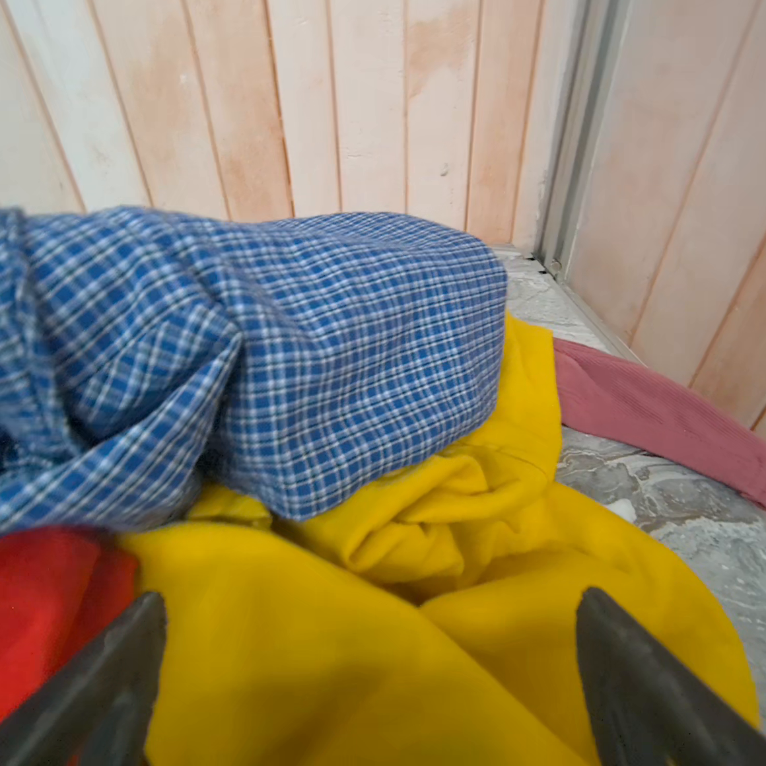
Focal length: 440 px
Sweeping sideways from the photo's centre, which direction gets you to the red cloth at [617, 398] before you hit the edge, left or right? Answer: right
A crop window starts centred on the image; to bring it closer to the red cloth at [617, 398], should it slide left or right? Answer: right
